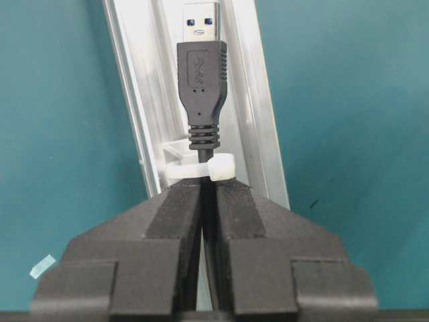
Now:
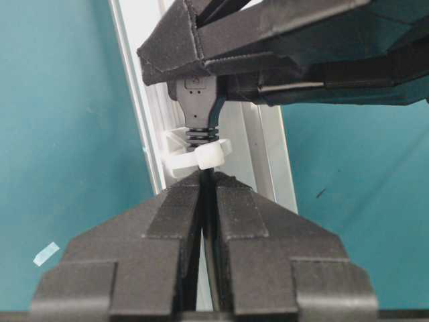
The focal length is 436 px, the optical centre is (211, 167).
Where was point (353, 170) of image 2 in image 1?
[346, 180]
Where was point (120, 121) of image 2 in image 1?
[117, 134]
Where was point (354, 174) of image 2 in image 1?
[347, 185]
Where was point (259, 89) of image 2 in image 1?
moved
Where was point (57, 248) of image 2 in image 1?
[53, 261]
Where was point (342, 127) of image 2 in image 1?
[334, 139]
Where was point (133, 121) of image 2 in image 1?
[130, 134]
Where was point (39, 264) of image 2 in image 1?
[35, 277]
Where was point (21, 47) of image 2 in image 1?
[18, 61]
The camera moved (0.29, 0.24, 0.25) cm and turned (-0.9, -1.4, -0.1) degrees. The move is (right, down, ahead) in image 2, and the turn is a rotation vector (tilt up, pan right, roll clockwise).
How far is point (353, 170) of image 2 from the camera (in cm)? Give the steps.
In image 1: (346, 180)
Lens distortion: small
Without the rotation = (346, 180) rotated by (0.9, 1.4, 0.1) degrees = (358, 173)
Disparity in x = 358 - 353 = 5 px, too small to triangulate
Depth ≈ 23.8 cm
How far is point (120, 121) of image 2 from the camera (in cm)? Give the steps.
In image 1: (117, 134)
Lens distortion: small
Without the rotation = (117, 134) rotated by (0.9, 1.4, 0.1) degrees = (128, 127)
Disparity in x = 128 - 120 = 8 px, too small to triangulate
Depth ≈ 19.4 cm
